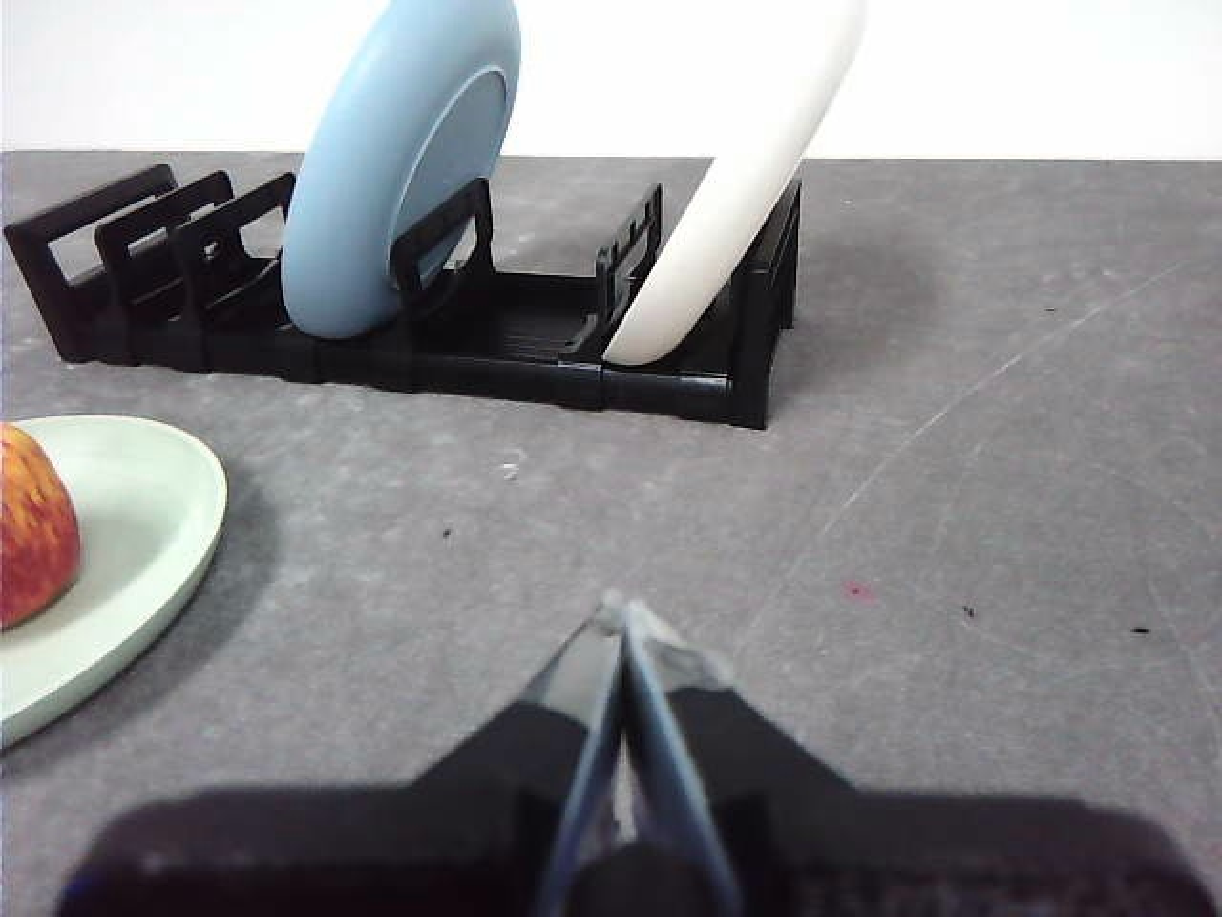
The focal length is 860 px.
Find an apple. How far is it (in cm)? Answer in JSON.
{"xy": [29, 554], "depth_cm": 29.3}
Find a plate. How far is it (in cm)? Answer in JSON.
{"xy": [134, 518], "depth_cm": 36.6}
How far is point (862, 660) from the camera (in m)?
0.281
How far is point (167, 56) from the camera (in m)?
0.809
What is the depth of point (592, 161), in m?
0.761
